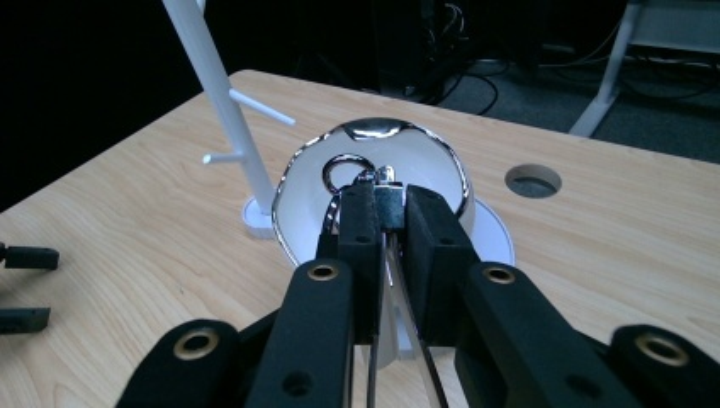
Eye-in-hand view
Q1. What distance separates the surface at x=167, y=233 from the camera? Report lengths in mm. Format: JSON
A1. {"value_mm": 387}

Q2. Along the viewing direction, how far away is the surface at x=583, y=48? Report lengths in mm. Format: JSON
A2. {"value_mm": 1657}

Q3. Of the shiny metal bowl located at x=425, y=160 and the surface at x=185, y=240, which lies nearer to the camera? Format: JSON
A3. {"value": "shiny metal bowl located at x=425, y=160"}

Q4. What's the depth to the white peg stand located at x=211, y=84? Report lengths in mm. Format: JSON
A4. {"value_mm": 270}

Q5. What's the camera depth reading for the surface at x=564, y=240? Report lengths in mm. Format: JSON
A5. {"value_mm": 297}

Q6. More than 340 mm between the camera and the surface at x=46, y=192? Format: JSON
A6. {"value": true}

Q7. I'd like the distance from the camera to the surface at x=31, y=198. Report lengths in mm. Format: JSON
A7. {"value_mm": 486}

